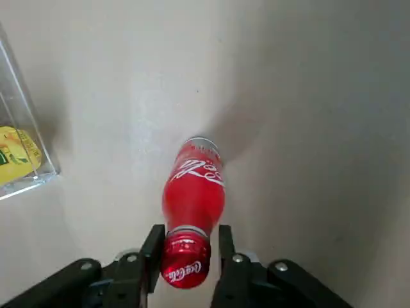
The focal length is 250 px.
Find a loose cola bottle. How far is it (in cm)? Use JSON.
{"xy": [192, 195], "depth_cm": 17.5}
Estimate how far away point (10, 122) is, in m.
0.312
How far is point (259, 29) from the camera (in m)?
0.261
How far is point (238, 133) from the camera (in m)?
0.296
